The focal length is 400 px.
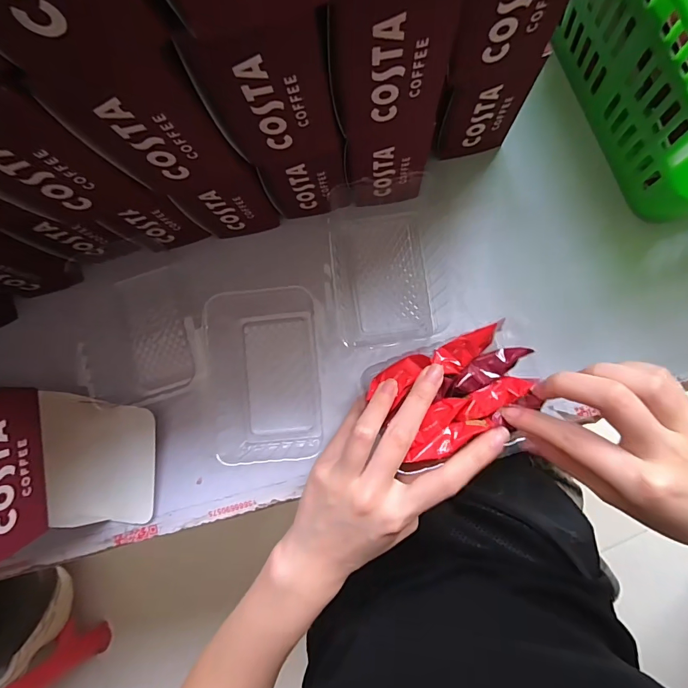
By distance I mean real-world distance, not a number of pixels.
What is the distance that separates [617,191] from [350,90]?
236 mm

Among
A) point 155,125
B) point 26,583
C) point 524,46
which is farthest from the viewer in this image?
point 26,583

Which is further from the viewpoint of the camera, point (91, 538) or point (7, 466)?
point (91, 538)

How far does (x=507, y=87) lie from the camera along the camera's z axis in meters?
0.245

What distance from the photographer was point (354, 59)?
17.3cm

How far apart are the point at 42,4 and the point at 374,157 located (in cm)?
17.3

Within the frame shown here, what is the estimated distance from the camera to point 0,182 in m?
0.190

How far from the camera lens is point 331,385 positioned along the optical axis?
310 mm

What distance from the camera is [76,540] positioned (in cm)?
32.1

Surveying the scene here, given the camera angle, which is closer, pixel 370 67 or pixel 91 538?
pixel 370 67

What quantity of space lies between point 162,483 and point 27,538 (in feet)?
0.289

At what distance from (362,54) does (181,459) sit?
291mm

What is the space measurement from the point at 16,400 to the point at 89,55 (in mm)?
200

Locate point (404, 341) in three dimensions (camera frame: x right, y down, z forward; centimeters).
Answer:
(4.7, -0.2, 31.1)

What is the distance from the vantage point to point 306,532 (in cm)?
26.2

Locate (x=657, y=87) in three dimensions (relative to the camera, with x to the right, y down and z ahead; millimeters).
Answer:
(184, -150, 234)

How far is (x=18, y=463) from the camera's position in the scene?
0.774 feet

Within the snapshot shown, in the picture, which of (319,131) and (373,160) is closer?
(319,131)

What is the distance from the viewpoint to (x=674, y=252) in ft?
0.980

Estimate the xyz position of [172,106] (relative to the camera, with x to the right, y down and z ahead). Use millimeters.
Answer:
(-74, -102, 171)

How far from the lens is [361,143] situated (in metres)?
0.236

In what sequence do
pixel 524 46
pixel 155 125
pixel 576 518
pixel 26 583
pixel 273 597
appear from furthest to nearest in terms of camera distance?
1. pixel 26 583
2. pixel 576 518
3. pixel 273 597
4. pixel 524 46
5. pixel 155 125

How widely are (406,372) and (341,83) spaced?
170 mm
